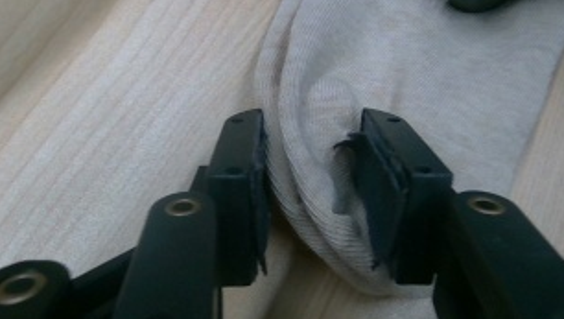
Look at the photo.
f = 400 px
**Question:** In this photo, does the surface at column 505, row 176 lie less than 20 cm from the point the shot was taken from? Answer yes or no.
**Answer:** yes

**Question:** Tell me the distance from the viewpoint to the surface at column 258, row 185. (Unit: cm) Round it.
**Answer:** 8

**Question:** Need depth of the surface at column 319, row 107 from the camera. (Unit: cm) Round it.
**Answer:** 10

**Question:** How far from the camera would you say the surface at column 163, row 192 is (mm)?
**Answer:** 107

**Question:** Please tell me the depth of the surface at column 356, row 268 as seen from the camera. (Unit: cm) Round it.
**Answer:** 9

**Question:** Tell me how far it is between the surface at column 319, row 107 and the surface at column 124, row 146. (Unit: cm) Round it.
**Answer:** 6

